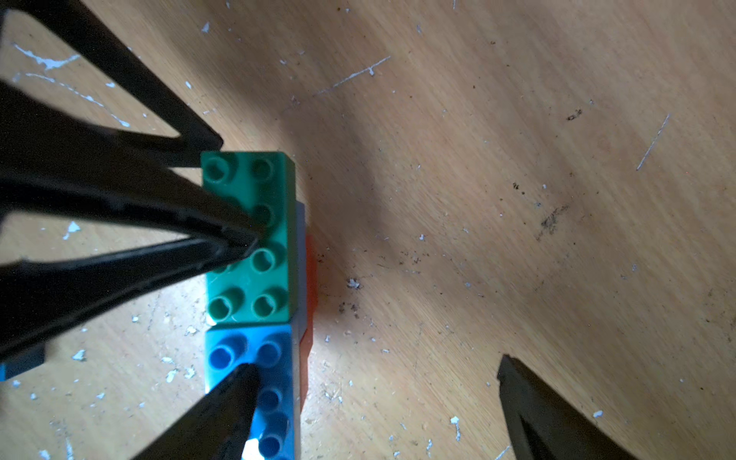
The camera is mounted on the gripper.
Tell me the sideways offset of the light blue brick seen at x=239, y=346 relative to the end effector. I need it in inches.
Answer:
Left by 1.9in.
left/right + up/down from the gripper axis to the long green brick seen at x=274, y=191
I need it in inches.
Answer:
Left by 1.4in, then up by 2.3in.
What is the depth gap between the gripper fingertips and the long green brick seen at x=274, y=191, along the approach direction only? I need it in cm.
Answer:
Approximately 2.7cm.
